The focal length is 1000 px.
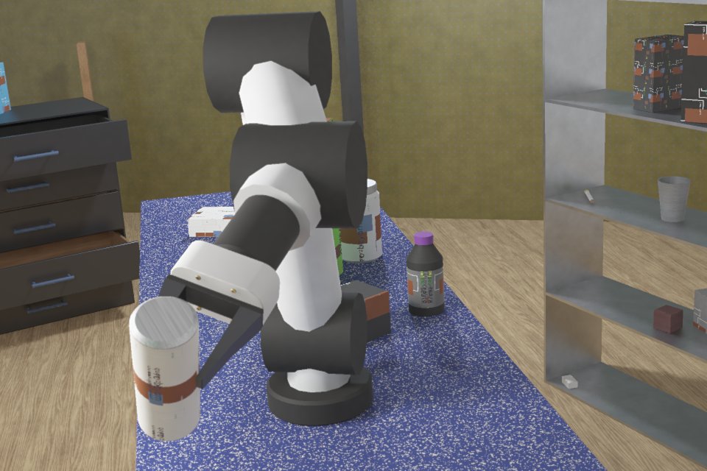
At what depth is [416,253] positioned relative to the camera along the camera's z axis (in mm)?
1571

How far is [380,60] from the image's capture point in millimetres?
4117

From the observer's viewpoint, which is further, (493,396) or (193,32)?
(193,32)

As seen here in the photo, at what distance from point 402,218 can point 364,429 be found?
10.071ft

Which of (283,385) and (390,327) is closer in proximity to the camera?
(283,385)

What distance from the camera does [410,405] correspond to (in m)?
1.304

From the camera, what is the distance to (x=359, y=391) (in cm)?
127.7

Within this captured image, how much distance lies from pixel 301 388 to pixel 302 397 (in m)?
0.018

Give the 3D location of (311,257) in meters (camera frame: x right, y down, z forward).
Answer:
(-0.049, 0.026, 1.188)

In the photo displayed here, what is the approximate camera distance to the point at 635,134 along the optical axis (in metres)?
3.938

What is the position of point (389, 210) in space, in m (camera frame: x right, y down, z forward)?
(0.154, -0.106, 4.308)

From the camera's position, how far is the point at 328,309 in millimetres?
1237

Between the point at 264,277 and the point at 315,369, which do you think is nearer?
the point at 264,277

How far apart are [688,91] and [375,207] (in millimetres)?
763

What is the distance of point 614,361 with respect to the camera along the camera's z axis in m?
2.821

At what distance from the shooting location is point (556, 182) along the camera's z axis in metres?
2.570

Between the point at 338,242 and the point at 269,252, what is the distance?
88.2 cm

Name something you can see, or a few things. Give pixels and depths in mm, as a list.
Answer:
- can [166, 367]: 778 mm
